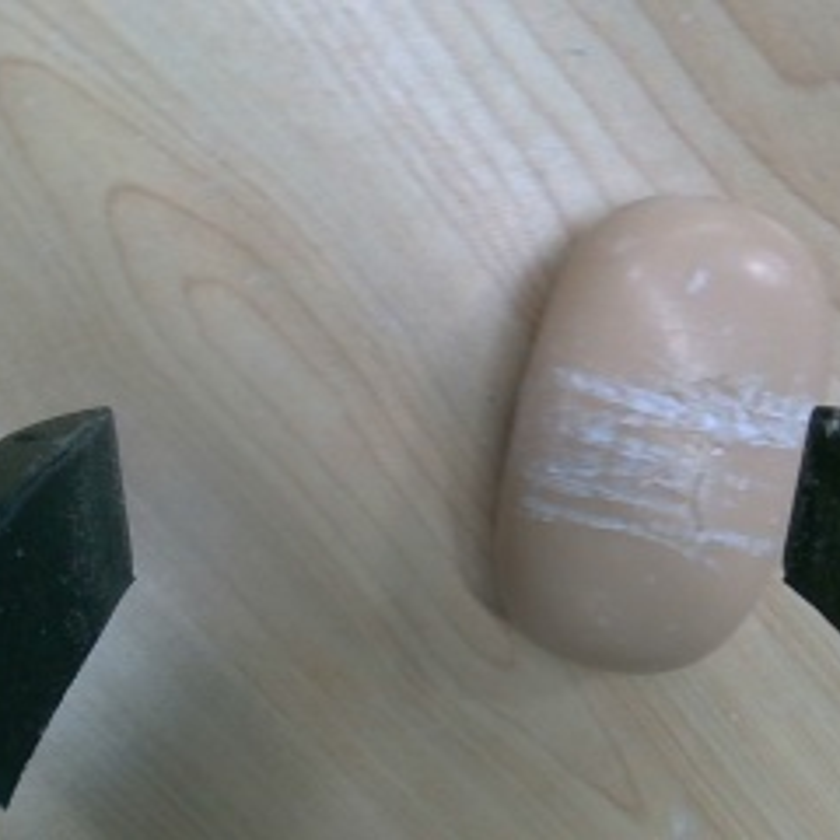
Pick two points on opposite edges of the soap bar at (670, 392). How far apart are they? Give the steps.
Physical size ≈ 8.8 cm
Opposite edges: (598, 667), (721, 204)
Apparent size = √((721 − 598)² + (667 − 204)²) = 479 px
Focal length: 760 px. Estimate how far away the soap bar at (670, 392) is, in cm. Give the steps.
Depth = focal length × physical size ÷ apparent size = 760 × 8.8 ÷ 479 = 14.0 cm
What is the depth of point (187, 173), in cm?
14.3
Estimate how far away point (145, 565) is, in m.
0.152
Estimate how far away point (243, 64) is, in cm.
14.1
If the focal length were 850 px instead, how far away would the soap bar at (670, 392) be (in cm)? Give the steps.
Depth = focal length × physical size ÷ apparent size = 850 × 8.8 ÷ 479 = 15.6 cm
